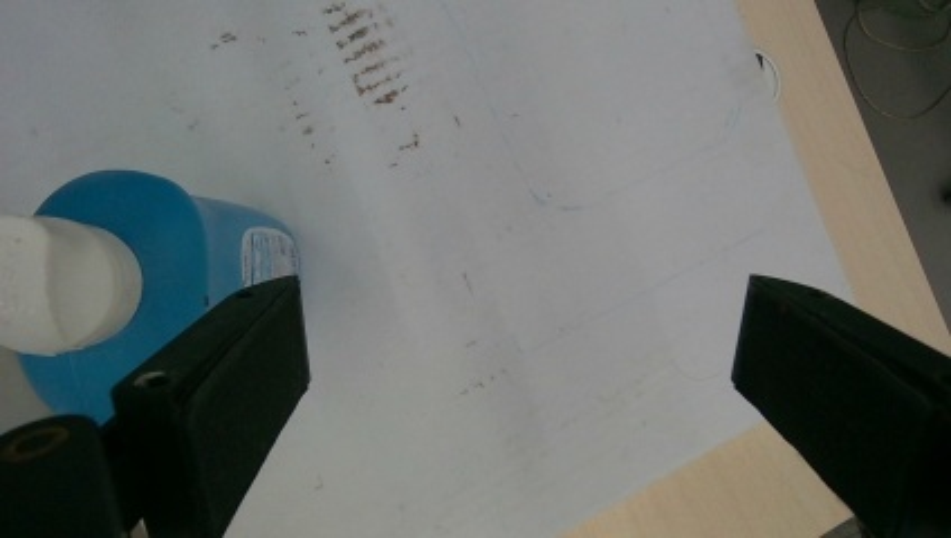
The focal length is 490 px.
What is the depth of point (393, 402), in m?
0.313
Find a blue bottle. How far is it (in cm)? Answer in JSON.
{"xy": [209, 247], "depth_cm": 15.4}
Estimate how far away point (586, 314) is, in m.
0.335
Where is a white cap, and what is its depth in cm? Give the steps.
Position in the image: (70, 274)
Opposite edges: (70, 223), (70, 348)
Span in pixels = 348 - 223 = 125 px
True span ≈ 3.0 cm
Distance = focal length × true span / span in pixels = 490 × 3.0 / 125 = 11.8 cm
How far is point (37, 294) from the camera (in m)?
0.108
